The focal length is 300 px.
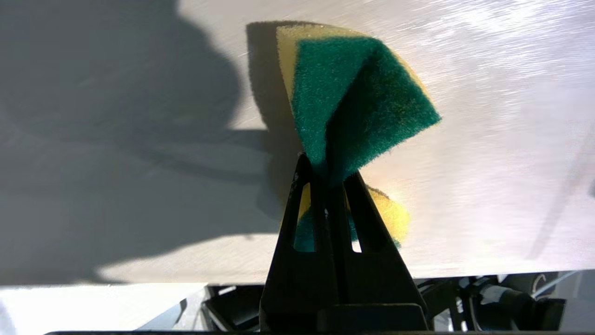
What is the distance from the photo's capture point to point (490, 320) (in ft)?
1.68

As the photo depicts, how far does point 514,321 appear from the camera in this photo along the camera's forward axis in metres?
0.48

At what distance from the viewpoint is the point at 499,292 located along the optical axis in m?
0.52
